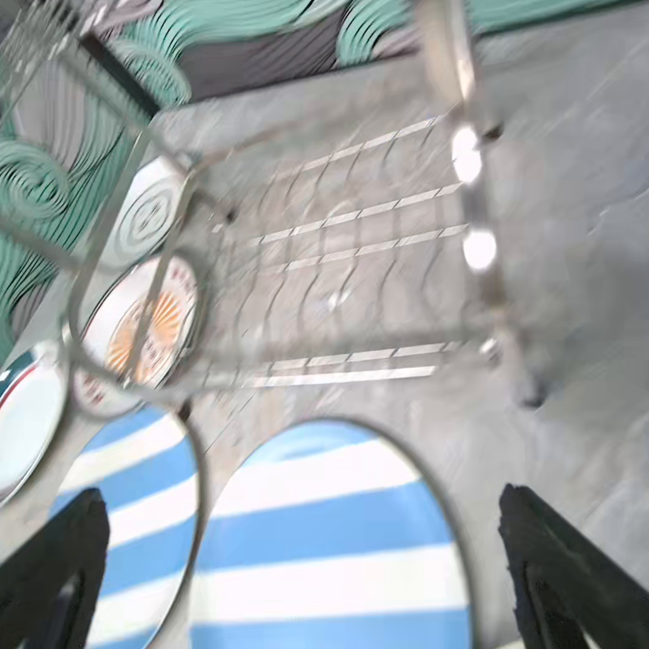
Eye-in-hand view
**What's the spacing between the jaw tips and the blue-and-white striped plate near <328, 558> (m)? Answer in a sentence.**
From the fingertips, the distance to the blue-and-white striped plate near <328, 558> comes to 0.240 metres.

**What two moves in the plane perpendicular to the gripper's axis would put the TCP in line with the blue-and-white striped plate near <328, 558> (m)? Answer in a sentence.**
The in-plane displacement from the gripper axis to the blue-and-white striped plate near <328, 558> amounts to 0.021 metres to the right and 0.210 metres down.

